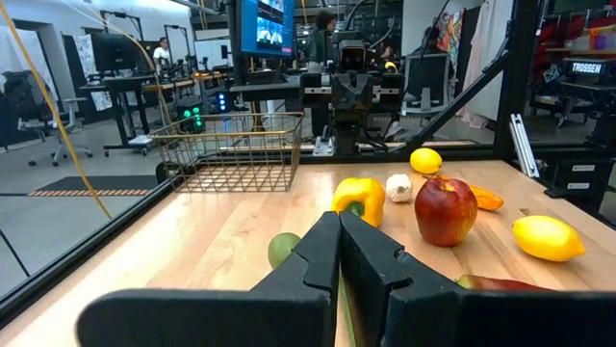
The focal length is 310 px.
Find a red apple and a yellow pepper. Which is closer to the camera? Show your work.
Red apple: at (446, 200), depth ≈ 37.6 cm
Yellow pepper: at (360, 192), depth ≈ 42.9 cm
Comparison: 37.6 < 42.9
Answer: red apple
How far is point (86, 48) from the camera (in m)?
4.687
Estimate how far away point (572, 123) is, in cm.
439.5
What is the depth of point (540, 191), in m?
0.550
